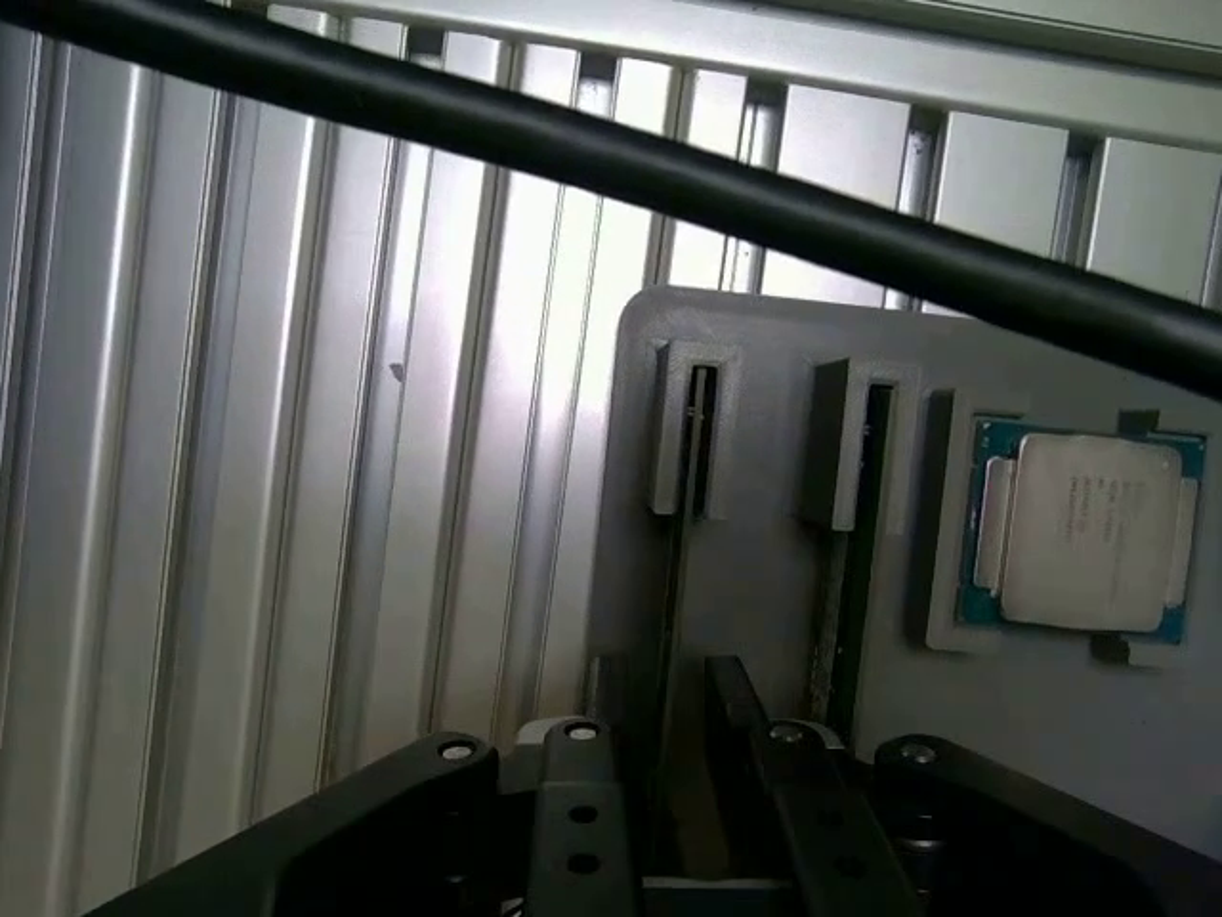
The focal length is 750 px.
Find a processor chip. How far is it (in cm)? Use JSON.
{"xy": [1079, 526], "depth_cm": 16.2}
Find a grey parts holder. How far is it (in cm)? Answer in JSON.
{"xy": [787, 535], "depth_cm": 17.3}
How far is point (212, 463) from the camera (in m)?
0.174
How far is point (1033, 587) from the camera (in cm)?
16.2
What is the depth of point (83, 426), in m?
0.172
